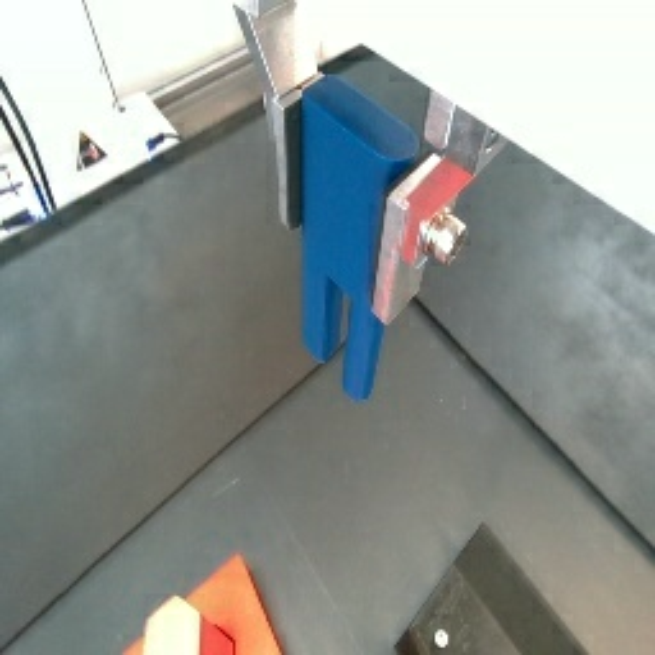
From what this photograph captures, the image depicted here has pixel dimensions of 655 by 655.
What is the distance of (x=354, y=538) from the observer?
0.380 metres

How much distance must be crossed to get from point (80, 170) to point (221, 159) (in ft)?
0.661

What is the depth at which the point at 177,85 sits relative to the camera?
0.792 metres

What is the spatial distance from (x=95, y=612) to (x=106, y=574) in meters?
0.024

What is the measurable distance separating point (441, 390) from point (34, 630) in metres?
0.426

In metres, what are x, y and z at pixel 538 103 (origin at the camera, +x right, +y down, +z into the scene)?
(0.038, -0.030, 0.069)

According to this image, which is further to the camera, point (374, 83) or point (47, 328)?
point (374, 83)

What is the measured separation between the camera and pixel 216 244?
15.69 inches

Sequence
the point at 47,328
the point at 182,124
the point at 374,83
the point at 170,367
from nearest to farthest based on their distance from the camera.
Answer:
1. the point at 47,328
2. the point at 170,367
3. the point at 374,83
4. the point at 182,124

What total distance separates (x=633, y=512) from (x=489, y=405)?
14.3 cm

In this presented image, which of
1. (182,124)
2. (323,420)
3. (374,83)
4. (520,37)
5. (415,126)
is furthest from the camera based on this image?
(182,124)

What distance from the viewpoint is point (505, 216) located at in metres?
0.447

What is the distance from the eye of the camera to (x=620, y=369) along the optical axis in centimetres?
38.3

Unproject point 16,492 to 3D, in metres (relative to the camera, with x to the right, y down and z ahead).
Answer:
(-0.256, 0.103, 0.335)

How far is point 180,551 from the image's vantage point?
0.376 metres

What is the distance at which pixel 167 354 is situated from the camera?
38.4cm

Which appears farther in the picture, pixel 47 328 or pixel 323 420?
pixel 323 420

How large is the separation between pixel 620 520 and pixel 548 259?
203 mm

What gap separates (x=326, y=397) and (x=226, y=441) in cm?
11.3

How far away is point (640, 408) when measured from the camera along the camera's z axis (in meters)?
0.373

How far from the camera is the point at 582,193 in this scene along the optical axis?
1.336 feet

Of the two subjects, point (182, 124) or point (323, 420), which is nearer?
point (323, 420)

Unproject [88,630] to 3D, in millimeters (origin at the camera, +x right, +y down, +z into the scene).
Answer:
(-203, 197, 347)
